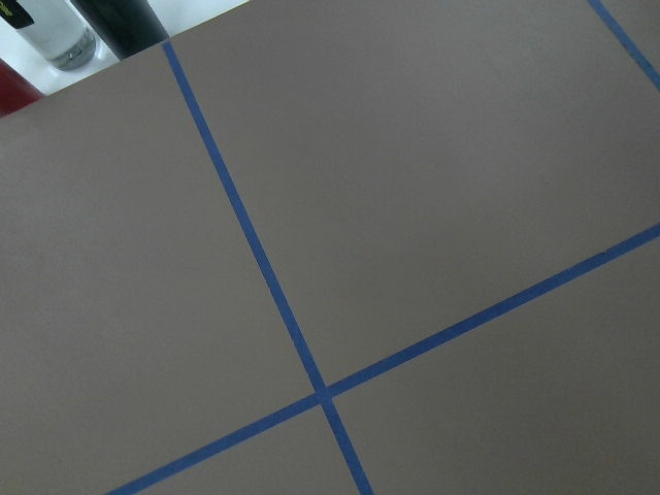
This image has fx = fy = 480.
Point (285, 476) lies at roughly 384 millimetres from the camera.
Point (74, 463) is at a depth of 402 millimetres.
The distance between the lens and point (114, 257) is 446 millimetres.
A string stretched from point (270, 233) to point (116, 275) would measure 148 millimetres.
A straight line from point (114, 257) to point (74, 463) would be 179 millimetres long.
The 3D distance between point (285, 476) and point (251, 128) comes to 314 millimetres.
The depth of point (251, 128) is 467 millimetres.
